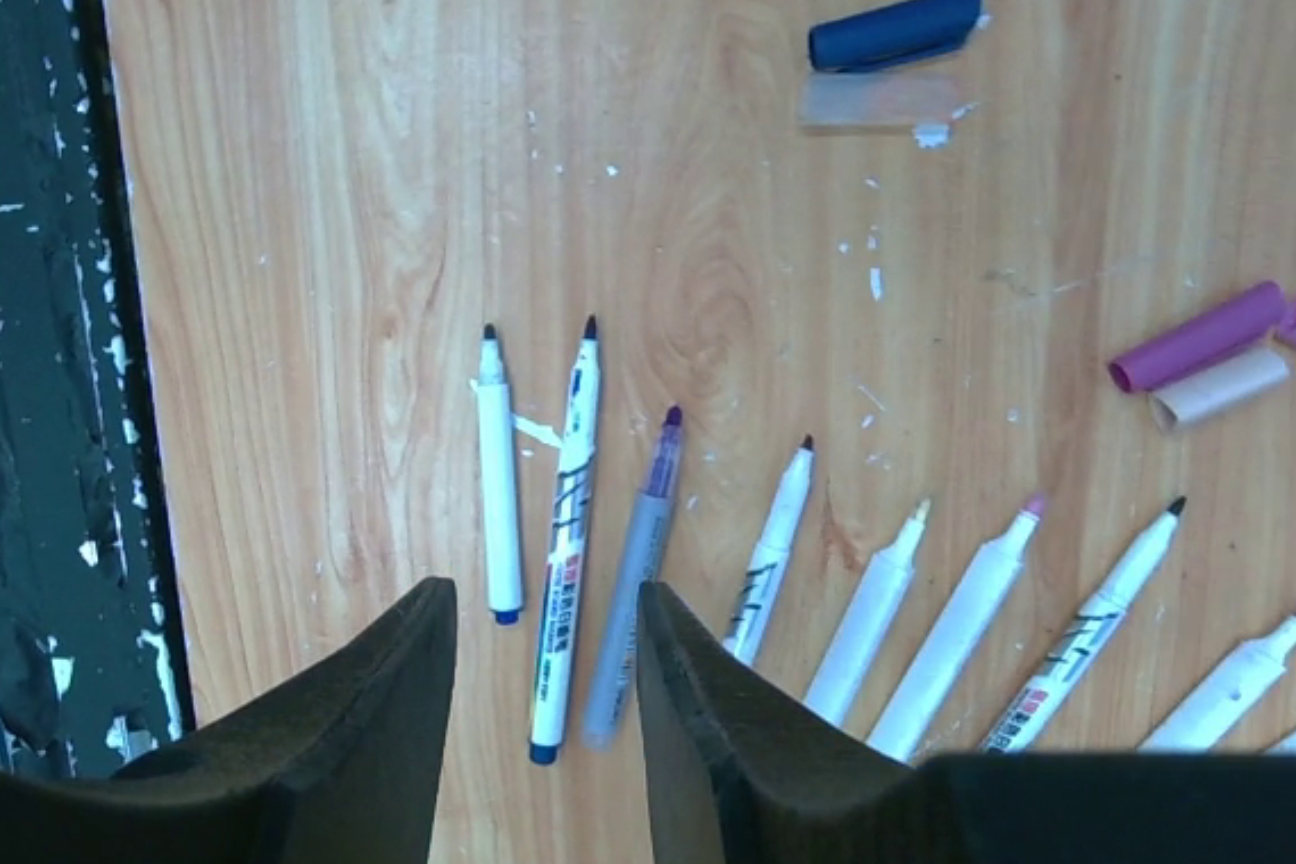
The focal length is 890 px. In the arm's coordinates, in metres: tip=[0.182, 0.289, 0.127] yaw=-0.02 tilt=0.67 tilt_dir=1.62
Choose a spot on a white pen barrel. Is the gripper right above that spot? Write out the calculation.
White pen barrel: at (494, 412)
Going straight down, the gripper lands at: (577, 485)
Error right in the picture ≈ -0.024 m
Error up in the picture ≈ 0.020 m
Picture right, in the arm's axes = (cos(yaw), sin(yaw)) = (cos(-0.02), sin(-0.02)) = (1.000, -0.020)
Picture up, in the arm's axes = (-sin(yaw), cos(yaw)) = (0.020, 1.000)
Move = error right · picture right + error up · picture up = -0.024 · (1.000, -0.020) + 0.020 · (0.020, 1.000) = (-0.024, 0.020) m
Target = tip + move = (0.182, 0.289) + (-0.024, 0.020) = (0.158, 0.309) m
Distance to move = √((-0.024)² + 0.020²) = 0.031 m
Lined up (within 0.02 m)? 0.031 ≥ 0.02, so no
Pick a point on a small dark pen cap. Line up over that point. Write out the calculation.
Small dark pen cap: at (931, 26)
Going straight down, the gripper lands at: (577, 485)
Error right in the picture ≈ 0.088 m
Error up in the picture ≈ 0.119 m
Picture right, in the arm's axes = (cos(yaw), sin(yaw)) = (cos(-0.02), sin(-0.02)) = (1.000, -0.020)
Picture up, in the arm's axes = (-sin(yaw), cos(yaw)) = (0.020, 1.000)
Move = error right · picture right + error up · picture up = 0.088 · (1.000, -0.020) + 0.119 · (0.020, 1.000) = (0.090, 0.117) m
Target = tip + move = (0.182, 0.289) + (0.090, 0.117) = (0.272, 0.406) m
Distance to move = √(0.090² + 0.117²) = 0.148 m
Lined up before the move (within 0.02 m)? 0.148 ≥ 0.02, so no
